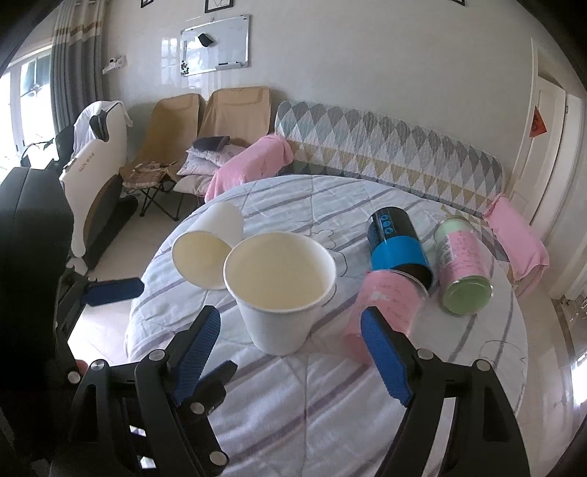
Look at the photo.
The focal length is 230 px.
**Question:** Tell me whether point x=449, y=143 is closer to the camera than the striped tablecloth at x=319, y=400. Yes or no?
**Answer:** no

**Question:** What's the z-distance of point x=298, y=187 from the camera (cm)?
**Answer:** 39.7

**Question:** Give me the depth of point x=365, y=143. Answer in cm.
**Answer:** 110.7

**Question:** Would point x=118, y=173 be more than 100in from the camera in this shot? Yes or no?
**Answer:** no

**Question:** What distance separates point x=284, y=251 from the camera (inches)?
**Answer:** 6.0

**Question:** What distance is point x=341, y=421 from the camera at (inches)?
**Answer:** 5.2

